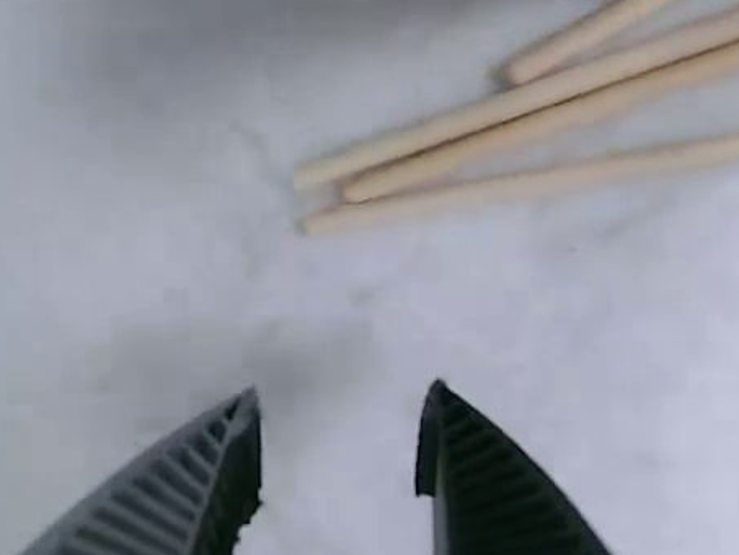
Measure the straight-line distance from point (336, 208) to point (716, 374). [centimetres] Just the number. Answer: 8.9
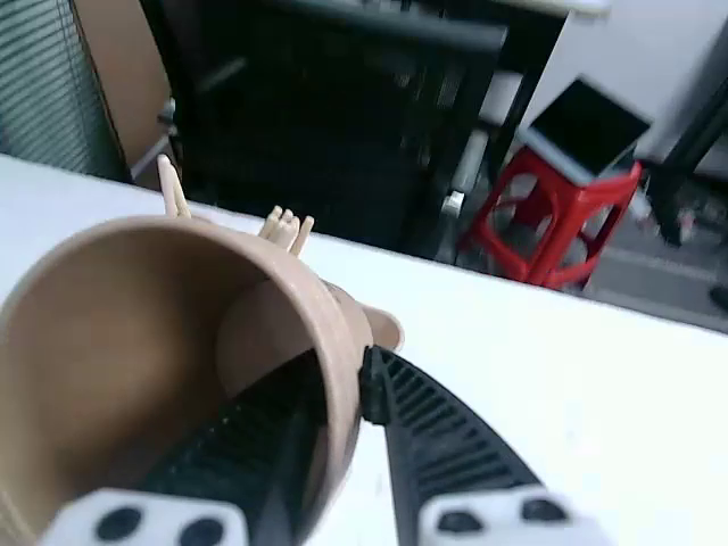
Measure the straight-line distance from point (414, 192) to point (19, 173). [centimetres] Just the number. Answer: 52.1
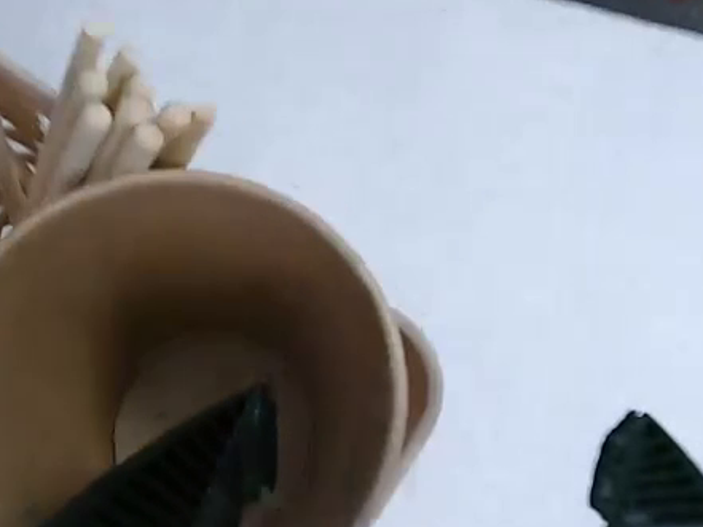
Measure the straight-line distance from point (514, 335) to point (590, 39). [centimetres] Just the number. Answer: 15.9
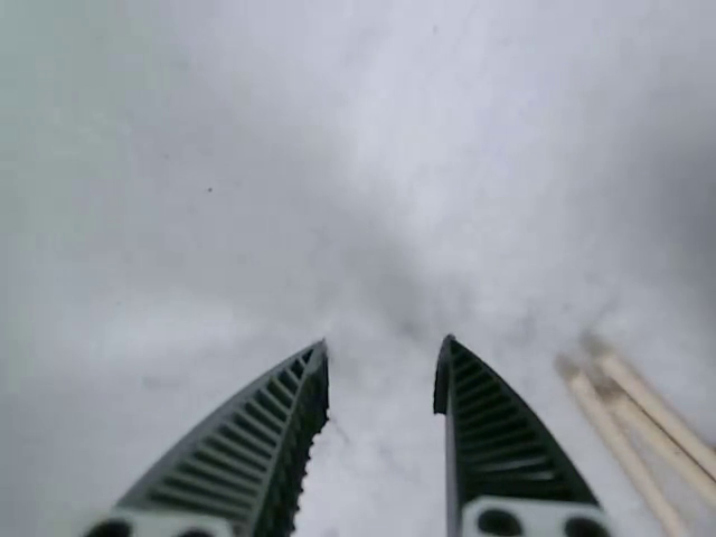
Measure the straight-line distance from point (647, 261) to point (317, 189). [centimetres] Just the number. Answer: 9.0
